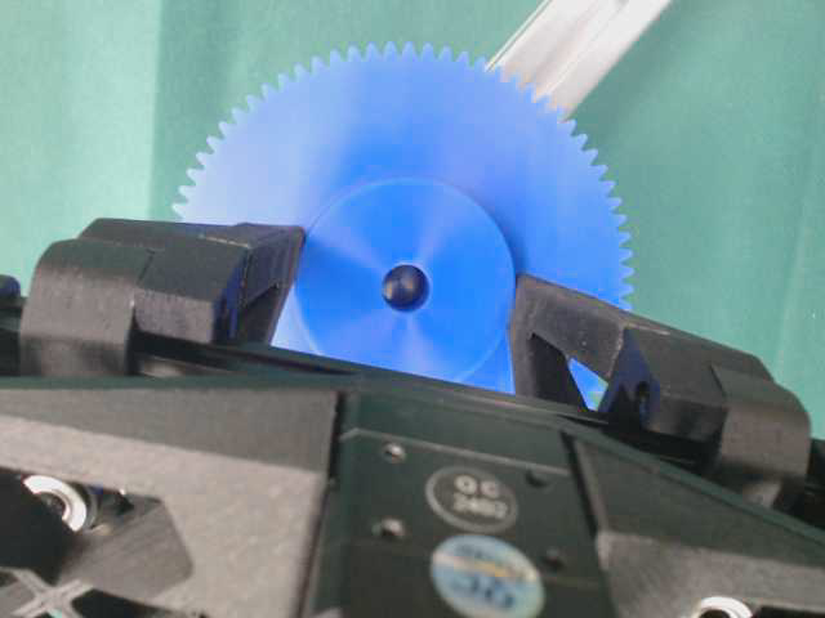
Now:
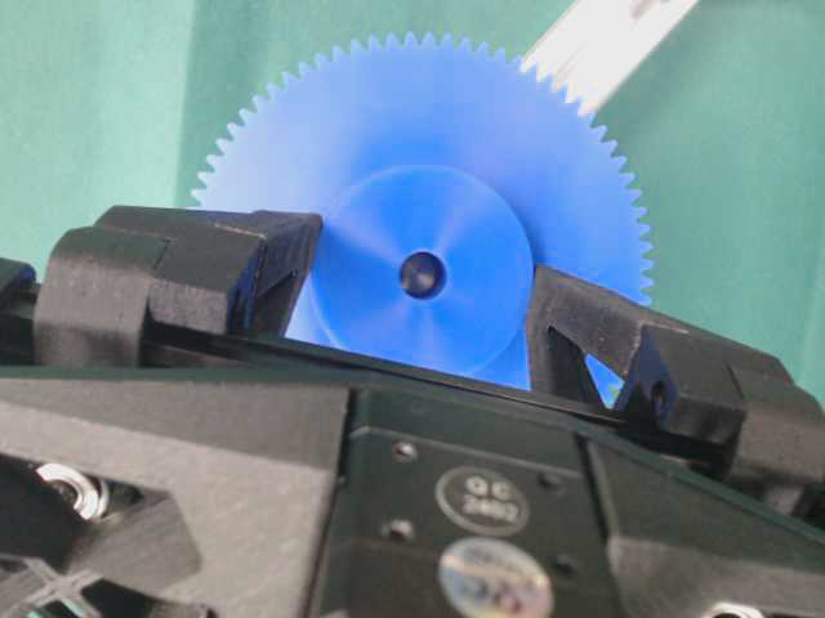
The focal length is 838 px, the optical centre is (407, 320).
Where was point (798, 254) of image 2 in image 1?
[779, 253]
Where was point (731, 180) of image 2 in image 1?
[714, 181]
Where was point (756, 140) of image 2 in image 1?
[740, 140]
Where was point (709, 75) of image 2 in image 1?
[695, 72]
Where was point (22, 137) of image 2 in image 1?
out of view
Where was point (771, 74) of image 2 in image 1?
[757, 71]
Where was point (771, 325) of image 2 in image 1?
[751, 324]
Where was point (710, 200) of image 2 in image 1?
[693, 200]
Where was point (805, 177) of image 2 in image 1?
[788, 176]
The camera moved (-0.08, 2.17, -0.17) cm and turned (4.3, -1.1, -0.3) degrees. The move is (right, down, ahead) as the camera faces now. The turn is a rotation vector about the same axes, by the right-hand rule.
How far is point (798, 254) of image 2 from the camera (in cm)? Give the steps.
In image 1: (779, 253)
Lens distortion: small
With the camera's turn undone = (779, 253) rotated by (-4.3, 1.1, 0.3) degrees = (797, 318)
Parallax in y = 318 - 254 = 64 px
Pixels from centre = 318 - 320 = -2 px
Depth = (focal length × move down - pixels from centre × move ahead) / parallax = (838 × 2.17 - (-2) × (-0.17)) / 64 = (1818.46 - 0.34) / 64 = 1818.12 / 64 = 28.4 cm
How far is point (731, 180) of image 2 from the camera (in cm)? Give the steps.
In image 1: (714, 181)
Lens distortion: small
With the camera's turn undone = (714, 181) rotated by (-4.3, 1.1, 0.3) degrees = (730, 246)
Parallax in y = 246 - 180 = 66 px
Pixels from centre = 246 - 320 = -74 px
Depth = (focal length × move down - pixels from centre × move ahead) / parallax = (838 × 2.17 - (-74) × (-0.17)) / 66 = (1818.46 - 12.58) / 66 = 1805.88 / 66 = 27.4 cm
